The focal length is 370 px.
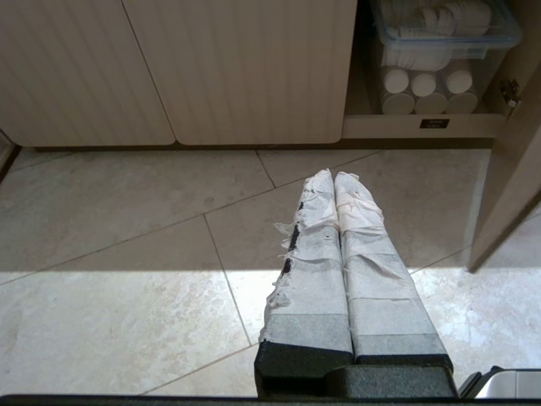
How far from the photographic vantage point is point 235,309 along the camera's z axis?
30.65 inches

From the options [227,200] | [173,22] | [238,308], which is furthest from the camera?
[227,200]

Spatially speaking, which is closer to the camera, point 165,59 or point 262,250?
point 165,59

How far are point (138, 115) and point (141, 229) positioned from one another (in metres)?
0.275

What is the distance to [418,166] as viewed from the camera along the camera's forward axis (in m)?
0.967

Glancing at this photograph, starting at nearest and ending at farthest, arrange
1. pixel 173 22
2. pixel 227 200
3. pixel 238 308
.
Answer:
1. pixel 173 22
2. pixel 238 308
3. pixel 227 200

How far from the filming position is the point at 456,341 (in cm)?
69.8

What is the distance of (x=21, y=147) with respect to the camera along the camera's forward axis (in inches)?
43.43

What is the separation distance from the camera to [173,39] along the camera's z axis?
0.744m

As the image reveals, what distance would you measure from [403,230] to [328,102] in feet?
1.159

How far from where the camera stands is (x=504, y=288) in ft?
2.461

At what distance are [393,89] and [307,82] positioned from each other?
0.762ft

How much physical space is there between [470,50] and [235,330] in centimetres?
78.3

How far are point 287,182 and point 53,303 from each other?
592mm

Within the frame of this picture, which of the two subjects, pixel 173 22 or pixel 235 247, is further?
pixel 235 247

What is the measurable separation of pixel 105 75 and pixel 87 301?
0.488 metres

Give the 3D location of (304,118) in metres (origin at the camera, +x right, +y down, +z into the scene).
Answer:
(0.084, -0.206, 0.899)

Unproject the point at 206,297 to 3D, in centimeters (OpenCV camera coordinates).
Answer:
(-13.5, 20.3, 79.9)

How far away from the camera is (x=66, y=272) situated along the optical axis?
0.861 metres

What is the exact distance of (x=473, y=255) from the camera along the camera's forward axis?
30.99 inches

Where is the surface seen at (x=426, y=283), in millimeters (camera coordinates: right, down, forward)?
(343, 178, 773)

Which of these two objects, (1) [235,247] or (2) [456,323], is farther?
(1) [235,247]

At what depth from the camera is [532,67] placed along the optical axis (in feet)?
2.512
